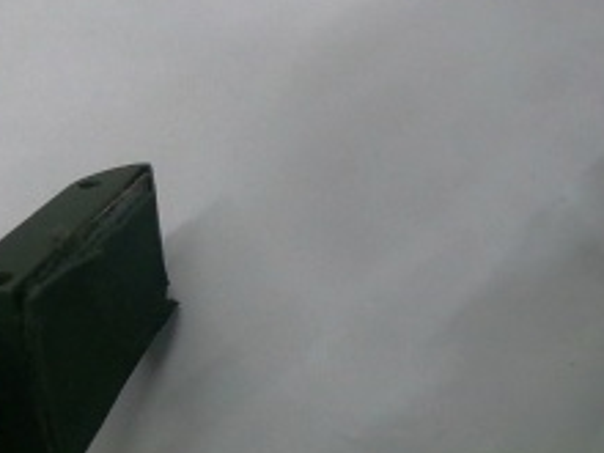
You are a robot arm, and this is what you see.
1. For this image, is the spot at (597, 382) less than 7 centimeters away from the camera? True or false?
false
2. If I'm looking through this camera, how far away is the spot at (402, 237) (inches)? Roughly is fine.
4 inches or so.
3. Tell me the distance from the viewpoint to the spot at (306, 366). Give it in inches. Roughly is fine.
Approximately 4 inches.
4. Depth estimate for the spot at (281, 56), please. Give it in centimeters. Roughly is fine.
Depth: 12 centimeters.
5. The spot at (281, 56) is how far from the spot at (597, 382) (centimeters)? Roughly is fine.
Around 9 centimeters, point to point.
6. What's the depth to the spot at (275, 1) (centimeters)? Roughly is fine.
Estimated at 13 centimeters.
